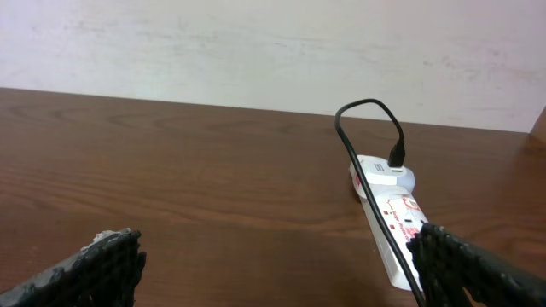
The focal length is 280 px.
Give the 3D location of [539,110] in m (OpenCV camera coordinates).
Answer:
(0.592, -0.092, 0.604)

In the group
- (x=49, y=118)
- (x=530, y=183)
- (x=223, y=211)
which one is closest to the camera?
(x=223, y=211)

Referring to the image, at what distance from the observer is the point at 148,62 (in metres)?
0.583

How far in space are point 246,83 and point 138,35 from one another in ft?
0.771

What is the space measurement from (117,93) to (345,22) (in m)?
0.513

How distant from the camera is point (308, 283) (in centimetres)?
26.6

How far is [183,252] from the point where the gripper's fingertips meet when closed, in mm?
222

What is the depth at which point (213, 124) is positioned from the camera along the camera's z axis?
54.6 centimetres

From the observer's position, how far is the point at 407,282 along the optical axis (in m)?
0.264

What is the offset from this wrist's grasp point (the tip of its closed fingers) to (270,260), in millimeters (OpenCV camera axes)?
(1, 77, 191)

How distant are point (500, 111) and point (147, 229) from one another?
2.424 feet

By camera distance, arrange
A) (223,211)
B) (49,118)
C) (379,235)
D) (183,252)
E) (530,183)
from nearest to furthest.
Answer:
(183,252) < (379,235) < (223,211) < (530,183) < (49,118)

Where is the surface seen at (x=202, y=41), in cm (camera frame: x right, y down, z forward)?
(-13.7, -22.4, 55.7)

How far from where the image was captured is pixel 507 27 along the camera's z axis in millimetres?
527

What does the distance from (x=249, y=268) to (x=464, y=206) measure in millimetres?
313

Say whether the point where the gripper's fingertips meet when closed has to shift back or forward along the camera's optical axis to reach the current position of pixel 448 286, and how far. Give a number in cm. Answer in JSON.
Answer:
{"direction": "back", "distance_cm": 2.2}

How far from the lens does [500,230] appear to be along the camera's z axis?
1.137 ft

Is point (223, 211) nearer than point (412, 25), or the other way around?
point (223, 211)

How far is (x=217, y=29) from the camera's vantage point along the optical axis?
545mm

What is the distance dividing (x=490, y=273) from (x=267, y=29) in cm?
55.5

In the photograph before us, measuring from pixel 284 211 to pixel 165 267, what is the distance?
149mm

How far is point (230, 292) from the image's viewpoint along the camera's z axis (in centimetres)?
25.3

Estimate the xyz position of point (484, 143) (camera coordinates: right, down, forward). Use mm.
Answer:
(430, -17, 552)

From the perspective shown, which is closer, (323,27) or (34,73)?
(323,27)

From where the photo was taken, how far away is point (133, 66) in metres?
0.588

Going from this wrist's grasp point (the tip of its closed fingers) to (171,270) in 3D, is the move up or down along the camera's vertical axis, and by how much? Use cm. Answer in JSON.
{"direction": "down", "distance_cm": 8.1}
